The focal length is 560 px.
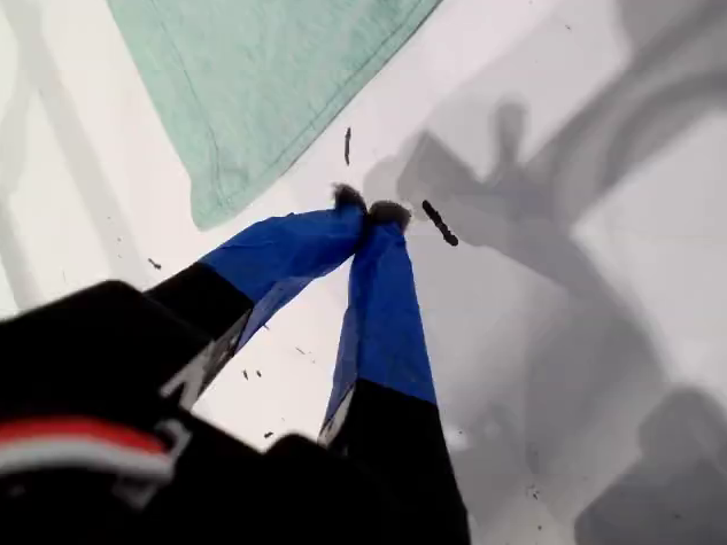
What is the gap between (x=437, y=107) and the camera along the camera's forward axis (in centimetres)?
17.2

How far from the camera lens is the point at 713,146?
132 mm

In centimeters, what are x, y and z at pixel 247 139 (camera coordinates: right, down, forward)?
(-4.6, -5.3, 22.3)

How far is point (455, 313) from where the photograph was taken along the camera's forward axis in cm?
18.6

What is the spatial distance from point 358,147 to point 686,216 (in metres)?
0.10

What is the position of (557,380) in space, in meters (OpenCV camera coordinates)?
(0.058, 0.032, 0.170)

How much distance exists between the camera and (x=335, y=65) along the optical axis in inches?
7.32

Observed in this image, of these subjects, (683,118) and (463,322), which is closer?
(683,118)

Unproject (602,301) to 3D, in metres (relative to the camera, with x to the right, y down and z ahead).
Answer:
(0.066, 0.008, 0.156)

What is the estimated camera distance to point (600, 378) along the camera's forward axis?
162 millimetres

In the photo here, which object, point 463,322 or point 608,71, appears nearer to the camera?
point 608,71

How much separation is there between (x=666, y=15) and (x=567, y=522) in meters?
0.14

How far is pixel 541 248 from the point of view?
0.16 meters

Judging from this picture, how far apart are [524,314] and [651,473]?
0.06m

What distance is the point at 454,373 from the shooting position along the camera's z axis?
19.3cm

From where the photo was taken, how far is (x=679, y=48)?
0.13 meters

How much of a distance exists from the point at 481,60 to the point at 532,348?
8.6cm

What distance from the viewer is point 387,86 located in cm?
18.2

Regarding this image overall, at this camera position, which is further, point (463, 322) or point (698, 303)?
point (463, 322)

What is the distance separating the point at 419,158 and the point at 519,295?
2.09 inches

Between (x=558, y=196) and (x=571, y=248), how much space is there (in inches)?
0.58
